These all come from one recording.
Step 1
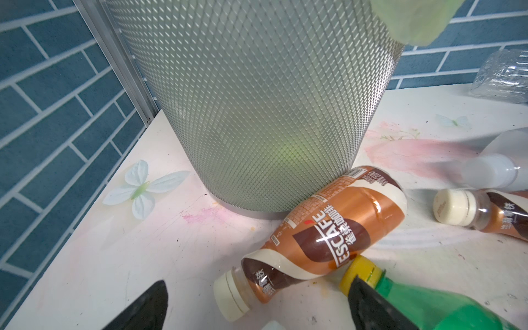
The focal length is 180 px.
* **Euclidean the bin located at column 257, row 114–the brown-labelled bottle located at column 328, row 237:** 3.7 in
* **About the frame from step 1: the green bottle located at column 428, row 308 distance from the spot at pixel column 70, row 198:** 16.9 in
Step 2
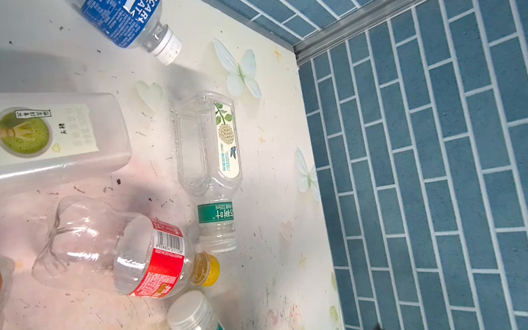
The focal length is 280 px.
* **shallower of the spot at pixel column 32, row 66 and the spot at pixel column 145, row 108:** the spot at pixel column 32, row 66
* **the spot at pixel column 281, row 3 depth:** 21.0 in
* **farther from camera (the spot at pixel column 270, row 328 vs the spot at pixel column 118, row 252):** the spot at pixel column 270, row 328
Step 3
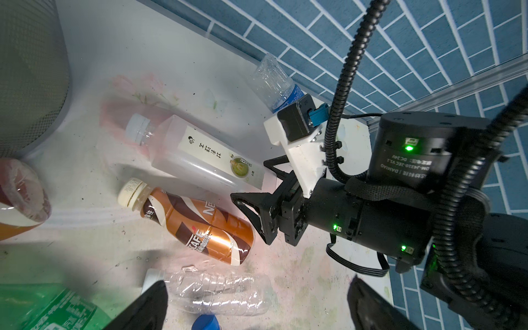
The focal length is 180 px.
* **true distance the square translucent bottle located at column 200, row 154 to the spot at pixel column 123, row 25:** 8.4 in
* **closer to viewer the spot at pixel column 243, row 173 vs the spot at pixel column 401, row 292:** the spot at pixel column 243, row 173
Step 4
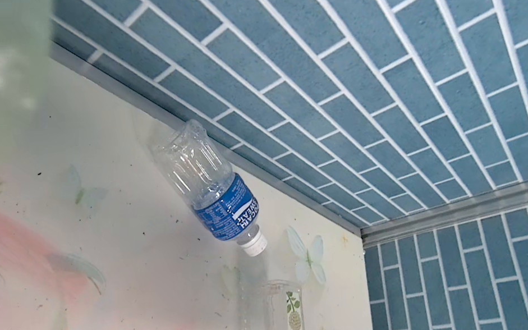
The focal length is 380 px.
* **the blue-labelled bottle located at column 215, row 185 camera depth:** 16.1 in
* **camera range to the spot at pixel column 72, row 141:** 14.0 in
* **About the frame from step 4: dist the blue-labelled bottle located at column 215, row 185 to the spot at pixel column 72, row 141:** 5.6 in
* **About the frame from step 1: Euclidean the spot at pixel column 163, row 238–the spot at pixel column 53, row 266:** 4.9 in
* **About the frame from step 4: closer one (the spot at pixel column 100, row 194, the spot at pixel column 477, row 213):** the spot at pixel column 100, row 194
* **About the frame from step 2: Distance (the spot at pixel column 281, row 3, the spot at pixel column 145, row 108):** 13.9 in
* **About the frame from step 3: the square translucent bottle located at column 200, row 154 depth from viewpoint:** 8.9 in
